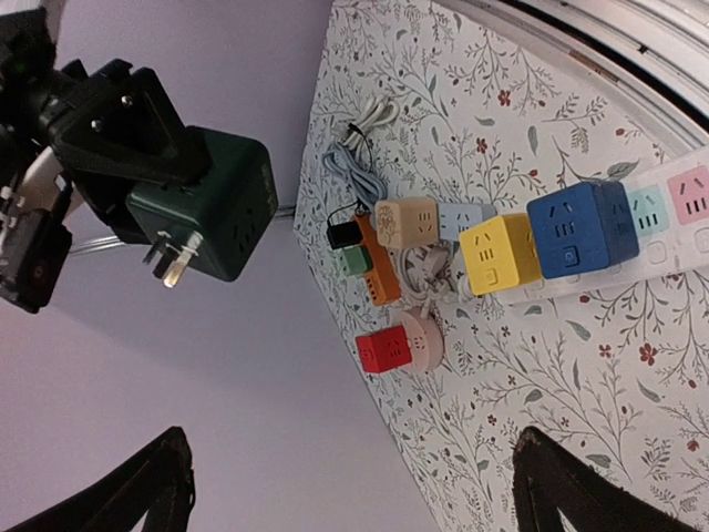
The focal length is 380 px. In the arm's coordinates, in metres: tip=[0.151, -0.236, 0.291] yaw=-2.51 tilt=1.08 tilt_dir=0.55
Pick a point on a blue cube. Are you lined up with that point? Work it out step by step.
Blue cube: pixel (582, 222)
Going straight down, the gripper lands at: (669, 274)
Offset right in the picture ≈ -0.056 m
Offset up in the picture ≈ 0.029 m
Picture right, in the arm's axes = (cos(yaw), sin(yaw)) = (cos(-2.51), sin(-2.51)) = (-0.807, -0.590)
Picture up, in the arm's axes = (-sin(yaw), cos(yaw)) = (0.590, -0.807)
Move = offset right × picture right + offset up × picture up = -0.056 × (-0.807, -0.590) + 0.029 × (0.590, -0.807) = (0.062, 0.010) m
Goal = tip + move = (0.151, -0.236) + (0.062, 0.010) = (0.213, -0.226) m
Distance to move = √(0.062² + 0.010²) = 0.063 m
Lined up (within 0.02 m)? 0.063 ≥ 0.02, so no
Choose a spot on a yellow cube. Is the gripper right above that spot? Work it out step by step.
Yellow cube: pixel (499, 248)
Going straight down, the gripper lands at: (669, 274)
Offset right in the picture ≈ -0.128 m
Offset up in the picture ≈ -0.013 m, ignoring height (the point only appears above the landing spot because of the viewpoint)
Picture right, in the arm's axes = (cos(yaw), sin(yaw)) = (cos(-2.51), sin(-2.51)) = (-0.807, -0.590)
Picture up, in the arm's axes = (-sin(yaw), cos(yaw)) = (0.590, -0.807)
Move = offset right × picture right + offset up × picture up = -0.128 × (-0.807, -0.590) + (-0.013) × (0.590, -0.807) = (0.096, 0.086) m
Goal = tip + move = (0.151, -0.236) + (0.096, 0.086) = (0.247, -0.150) m
Distance to move = √(0.096² + 0.086²) = 0.129 m
Lined up (within 0.02 m)? 0.129 ≥ 0.02, so no
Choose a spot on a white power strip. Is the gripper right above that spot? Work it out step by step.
White power strip: pixel (668, 196)
Going straight down, the gripper lands at: (669, 274)
Offset right in the picture ≈ -0.014 m
Offset up in the picture ≈ 0.054 m
Picture right, in the arm's axes = (cos(yaw), sin(yaw)) = (cos(-2.51), sin(-2.51)) = (-0.807, -0.590)
Picture up, in the arm's axes = (-sin(yaw), cos(yaw)) = (0.590, -0.807)
Move = offset right × picture right + offset up × picture up = -0.014 × (-0.807, -0.590) + 0.054 × (0.590, -0.807) = (0.043, -0.035) m
Goal = tip + move = (0.151, -0.236) + (0.043, -0.035) = (0.194, -0.271) m
Distance to move = √(0.043² + (-0.035)²) = 0.055 m
Lined up (within 0.02 m)? 0.055 ≥ 0.02, so no
